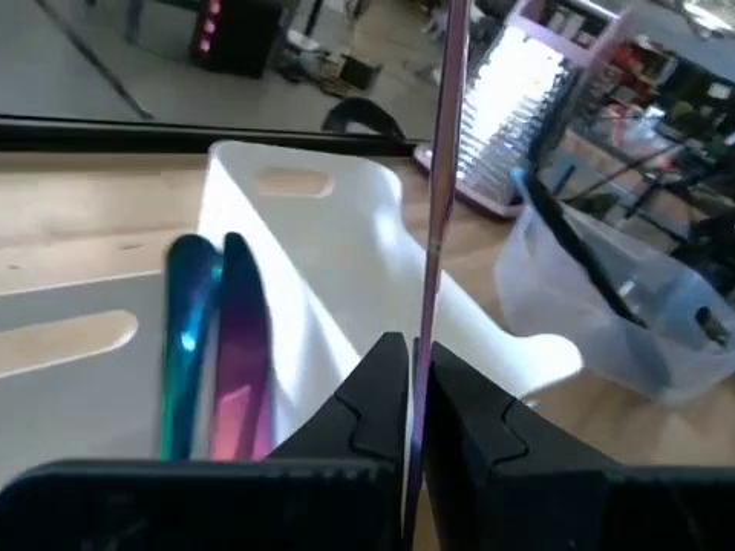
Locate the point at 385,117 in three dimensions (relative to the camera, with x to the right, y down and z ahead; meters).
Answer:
(0.022, -0.199, 0.625)

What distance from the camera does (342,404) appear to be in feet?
0.238

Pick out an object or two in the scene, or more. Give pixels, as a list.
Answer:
- thin utensil handle (438, 182)

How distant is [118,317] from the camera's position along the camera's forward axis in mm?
250

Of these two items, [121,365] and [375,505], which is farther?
[121,365]

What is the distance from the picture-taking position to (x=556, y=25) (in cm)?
50.8

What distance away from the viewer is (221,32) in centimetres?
275.5

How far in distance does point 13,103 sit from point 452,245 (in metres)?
1.912

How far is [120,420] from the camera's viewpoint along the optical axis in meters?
0.208

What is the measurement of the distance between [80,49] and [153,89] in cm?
48.4

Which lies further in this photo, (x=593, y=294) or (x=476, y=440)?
(x=593, y=294)

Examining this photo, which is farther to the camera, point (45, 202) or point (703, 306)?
point (703, 306)

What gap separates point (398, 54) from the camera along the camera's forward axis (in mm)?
4039

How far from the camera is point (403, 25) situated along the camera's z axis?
392.3cm

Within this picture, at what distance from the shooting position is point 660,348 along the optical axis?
40.6cm

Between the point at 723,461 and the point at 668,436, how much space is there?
5.1 centimetres

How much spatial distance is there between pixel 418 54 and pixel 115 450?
435.3 cm

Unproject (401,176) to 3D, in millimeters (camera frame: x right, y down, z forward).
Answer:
(40, -116, 584)
